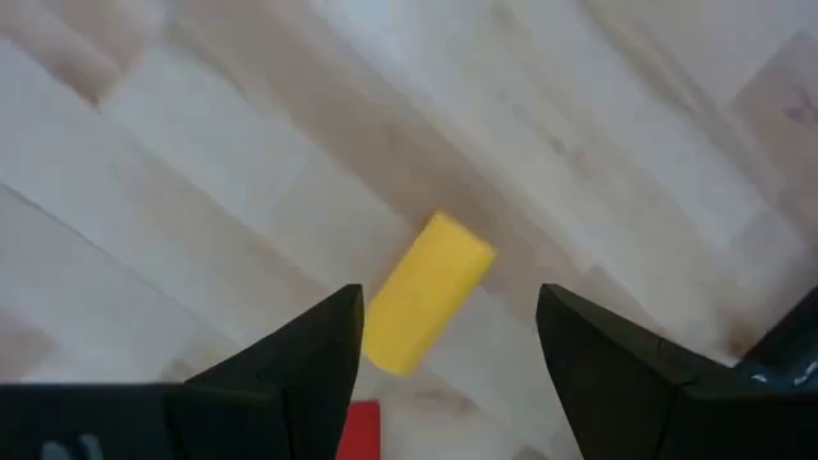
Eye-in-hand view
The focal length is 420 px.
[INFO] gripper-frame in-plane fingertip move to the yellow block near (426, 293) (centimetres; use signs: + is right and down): [-1, 2]
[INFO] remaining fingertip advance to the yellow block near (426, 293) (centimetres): 4
